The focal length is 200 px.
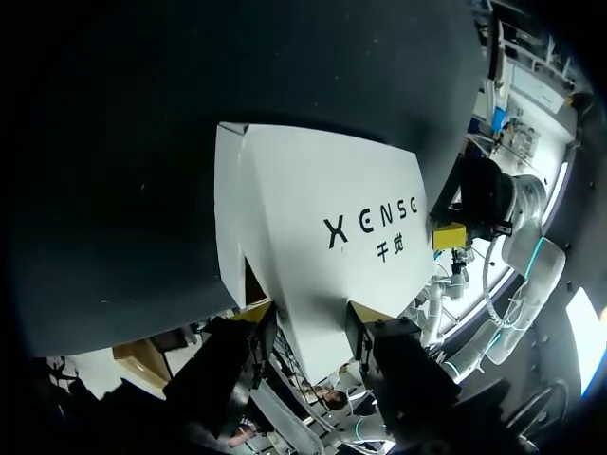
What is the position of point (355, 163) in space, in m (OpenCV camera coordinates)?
(0.030, -0.049, 0.130)

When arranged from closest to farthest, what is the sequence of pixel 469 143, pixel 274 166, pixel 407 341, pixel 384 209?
1. pixel 407 341
2. pixel 274 166
3. pixel 384 209
4. pixel 469 143

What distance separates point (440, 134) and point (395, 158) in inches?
10.46

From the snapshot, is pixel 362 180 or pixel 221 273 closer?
pixel 362 180

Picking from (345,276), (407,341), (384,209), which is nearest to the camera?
(407,341)

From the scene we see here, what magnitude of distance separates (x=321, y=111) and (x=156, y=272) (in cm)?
18.3

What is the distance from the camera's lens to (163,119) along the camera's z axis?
0.073 meters

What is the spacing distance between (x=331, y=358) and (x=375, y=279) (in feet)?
0.219

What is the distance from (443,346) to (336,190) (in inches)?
194.14

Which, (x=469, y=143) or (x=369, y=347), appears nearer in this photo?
(x=369, y=347)

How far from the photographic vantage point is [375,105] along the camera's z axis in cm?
16.5

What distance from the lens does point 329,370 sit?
117 millimetres

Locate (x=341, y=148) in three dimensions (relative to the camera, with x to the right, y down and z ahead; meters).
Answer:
(0.019, -0.057, 0.122)

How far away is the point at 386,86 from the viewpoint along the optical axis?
0.155 m

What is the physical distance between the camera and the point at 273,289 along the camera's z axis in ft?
0.337

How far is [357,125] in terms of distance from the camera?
0.168 m

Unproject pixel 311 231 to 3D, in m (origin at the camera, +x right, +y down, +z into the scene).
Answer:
(0.000, -0.001, 0.108)

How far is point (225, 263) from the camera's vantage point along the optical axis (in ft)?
0.485

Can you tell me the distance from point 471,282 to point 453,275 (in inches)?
117.30

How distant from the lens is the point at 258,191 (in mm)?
91

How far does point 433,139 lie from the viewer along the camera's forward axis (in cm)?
29.9

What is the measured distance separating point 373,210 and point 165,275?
0.566 feet

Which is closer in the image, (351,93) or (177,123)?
(177,123)
